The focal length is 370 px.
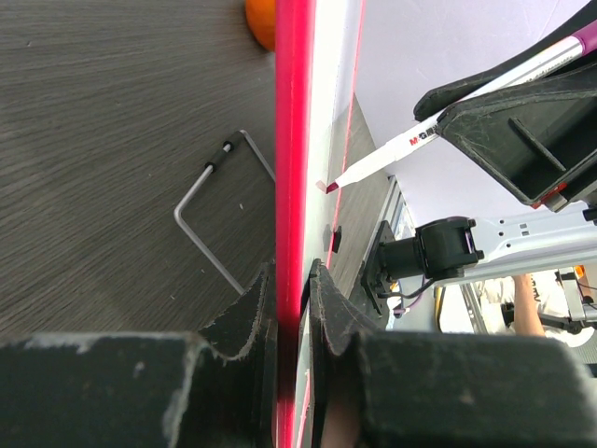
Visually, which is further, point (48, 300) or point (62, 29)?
point (62, 29)

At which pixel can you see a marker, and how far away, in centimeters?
[374, 165], 17.2 centimeters

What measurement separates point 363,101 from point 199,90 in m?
0.54

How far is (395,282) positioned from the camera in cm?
60.7

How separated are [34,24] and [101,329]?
0.578ft

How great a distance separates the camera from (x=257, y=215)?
1.142ft

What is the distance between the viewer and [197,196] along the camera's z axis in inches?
11.21

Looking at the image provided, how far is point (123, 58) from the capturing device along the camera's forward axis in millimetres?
255

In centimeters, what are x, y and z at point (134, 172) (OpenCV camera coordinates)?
(-10.8, -3.5, 24.0)

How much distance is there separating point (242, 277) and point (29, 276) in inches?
6.16

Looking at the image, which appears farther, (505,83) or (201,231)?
(201,231)

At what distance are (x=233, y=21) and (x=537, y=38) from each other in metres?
0.55

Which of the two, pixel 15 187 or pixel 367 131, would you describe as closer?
pixel 15 187

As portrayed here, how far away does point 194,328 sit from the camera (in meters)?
0.25

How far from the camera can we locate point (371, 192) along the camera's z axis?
677 millimetres

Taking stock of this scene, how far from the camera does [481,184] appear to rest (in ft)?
2.61

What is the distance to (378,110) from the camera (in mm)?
779

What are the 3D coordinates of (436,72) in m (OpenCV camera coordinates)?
(0.267, -0.300, 0.711)
